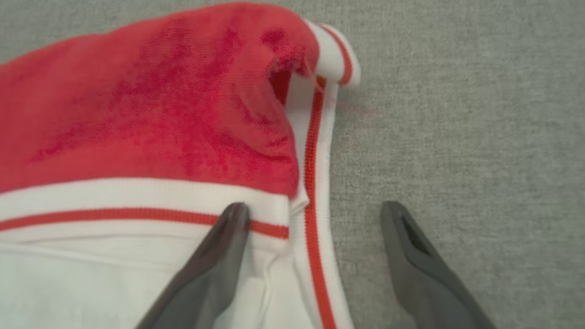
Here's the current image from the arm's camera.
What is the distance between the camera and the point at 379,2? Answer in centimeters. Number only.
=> 12.9
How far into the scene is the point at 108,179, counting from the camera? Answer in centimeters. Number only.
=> 10.4
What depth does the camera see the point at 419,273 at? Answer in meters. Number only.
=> 0.075
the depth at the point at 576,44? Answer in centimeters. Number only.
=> 10.8
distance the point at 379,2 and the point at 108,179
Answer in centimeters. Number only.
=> 11.4
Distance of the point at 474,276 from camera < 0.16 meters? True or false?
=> true
